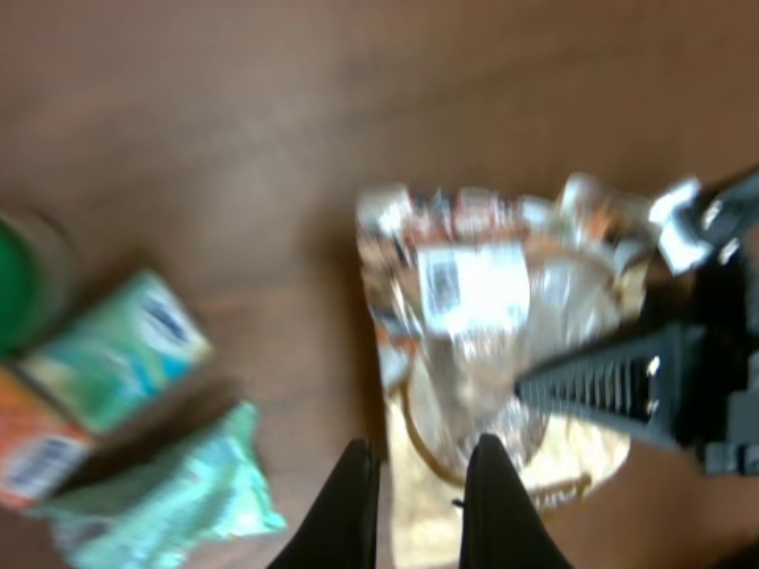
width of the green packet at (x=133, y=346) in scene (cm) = 7.5
